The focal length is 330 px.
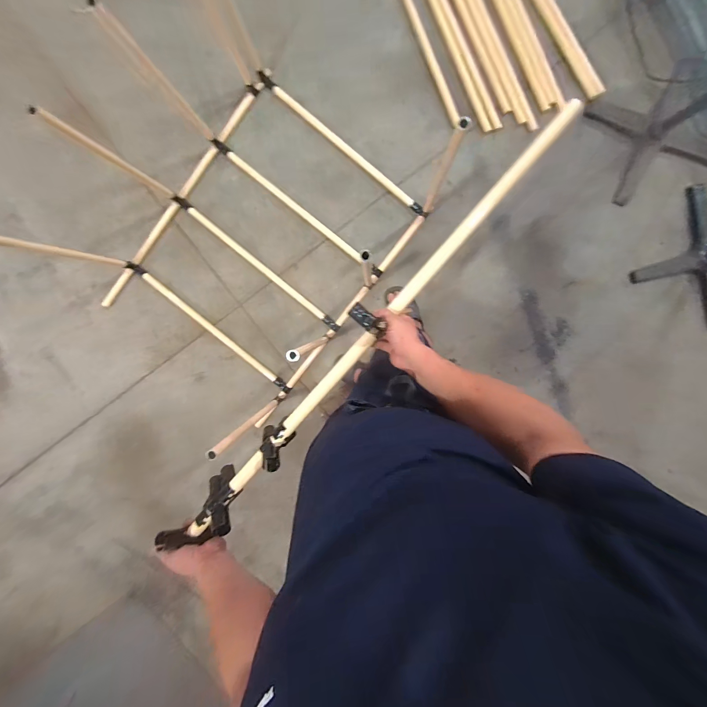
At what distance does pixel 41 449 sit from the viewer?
1.57 metres

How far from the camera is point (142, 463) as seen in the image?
1.63 metres

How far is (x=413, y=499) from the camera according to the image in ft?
1.04

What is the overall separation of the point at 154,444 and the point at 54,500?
23.69 inches

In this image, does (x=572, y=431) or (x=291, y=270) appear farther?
(x=291, y=270)

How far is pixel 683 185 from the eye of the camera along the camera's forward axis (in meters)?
1.29

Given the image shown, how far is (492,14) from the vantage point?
4.342 feet

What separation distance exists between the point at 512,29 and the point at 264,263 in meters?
1.36

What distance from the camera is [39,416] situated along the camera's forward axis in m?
1.59

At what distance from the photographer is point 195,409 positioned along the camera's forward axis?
153.9 centimetres

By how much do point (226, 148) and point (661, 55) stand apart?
1802mm

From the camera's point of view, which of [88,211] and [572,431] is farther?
[88,211]

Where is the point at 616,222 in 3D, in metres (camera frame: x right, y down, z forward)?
(1.038, -0.518, 1.296)

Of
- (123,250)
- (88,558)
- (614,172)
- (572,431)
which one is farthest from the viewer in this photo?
(88,558)

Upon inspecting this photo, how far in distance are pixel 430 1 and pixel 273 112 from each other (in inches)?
30.42

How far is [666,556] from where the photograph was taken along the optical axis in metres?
0.18

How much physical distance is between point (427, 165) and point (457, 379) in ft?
3.68

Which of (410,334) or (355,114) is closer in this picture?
(410,334)

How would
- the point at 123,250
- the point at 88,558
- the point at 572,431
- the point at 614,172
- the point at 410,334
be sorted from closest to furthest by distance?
the point at 572,431 → the point at 410,334 → the point at 614,172 → the point at 123,250 → the point at 88,558

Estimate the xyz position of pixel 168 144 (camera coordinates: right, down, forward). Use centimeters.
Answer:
(-77.1, -87.2, 137.0)

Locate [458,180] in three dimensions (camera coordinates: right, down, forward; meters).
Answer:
(0.412, -0.678, 1.287)

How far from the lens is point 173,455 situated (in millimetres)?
1608

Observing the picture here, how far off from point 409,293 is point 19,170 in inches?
72.15
